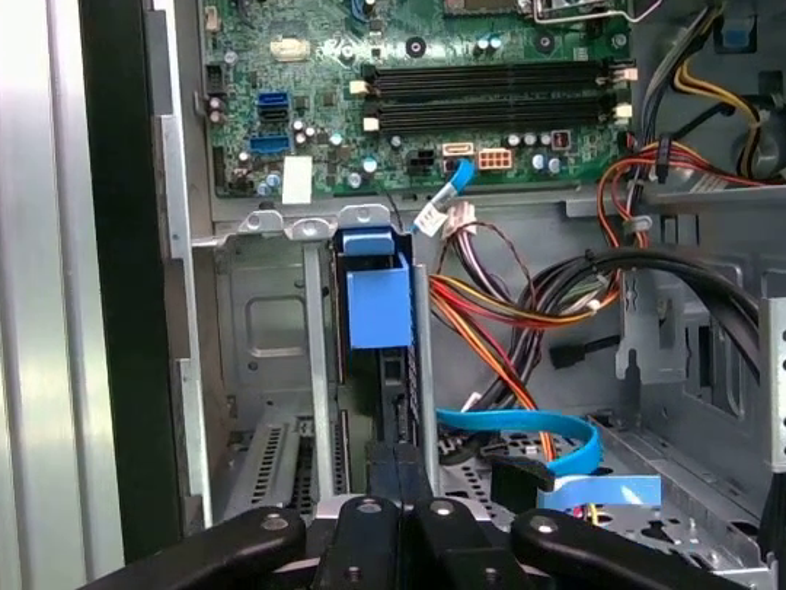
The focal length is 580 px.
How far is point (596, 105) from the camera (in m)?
0.330
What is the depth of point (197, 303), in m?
0.189
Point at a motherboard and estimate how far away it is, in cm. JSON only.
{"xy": [376, 47], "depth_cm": 33.0}
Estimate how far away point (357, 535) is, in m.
0.104
